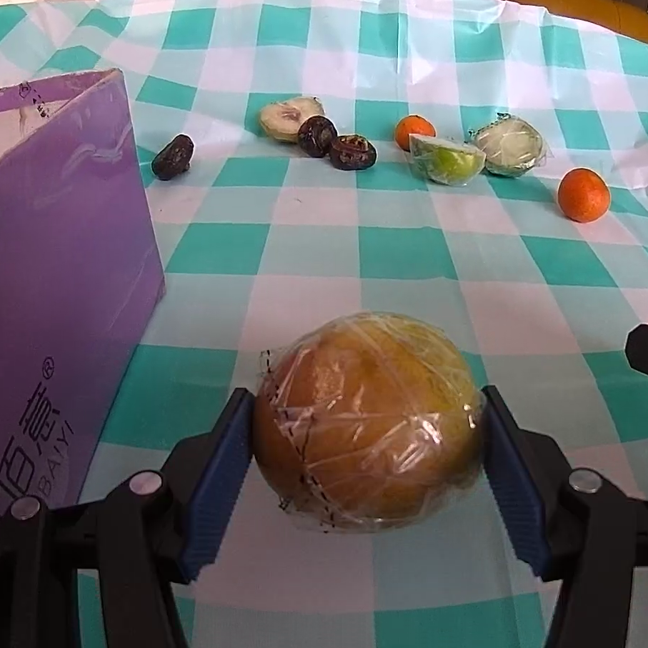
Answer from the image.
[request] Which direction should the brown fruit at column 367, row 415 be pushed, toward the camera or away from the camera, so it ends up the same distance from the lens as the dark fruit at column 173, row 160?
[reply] Away from the camera
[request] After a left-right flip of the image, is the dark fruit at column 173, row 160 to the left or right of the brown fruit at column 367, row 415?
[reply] Right
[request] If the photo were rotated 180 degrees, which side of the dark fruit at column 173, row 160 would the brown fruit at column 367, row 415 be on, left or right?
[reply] Left
